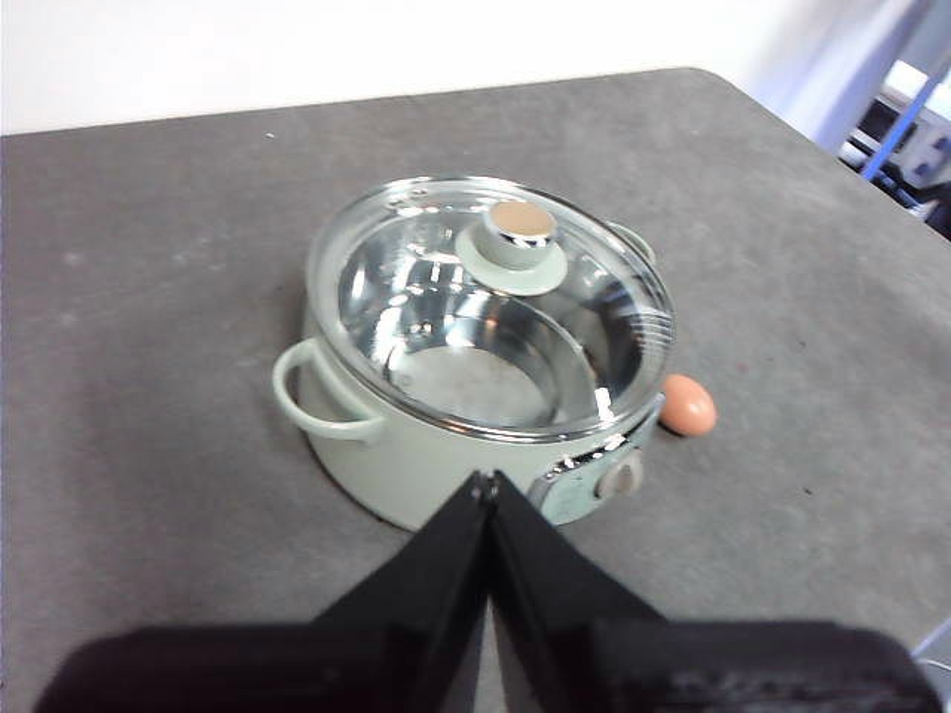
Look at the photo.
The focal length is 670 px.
Q: In which direction and by how much should the end effector translate sideways to align with the brown egg? Reply in plain English.
A: Best guess: 6.4 inches right.
Q: whats the distance gripper tips -> the lid
Reply in plain English.
A: I'd put it at 16.3 inches.
Q: Along the approach direction, how far is the brown egg past the fingertips? Reply in plain English.
A: 14.8 inches more.
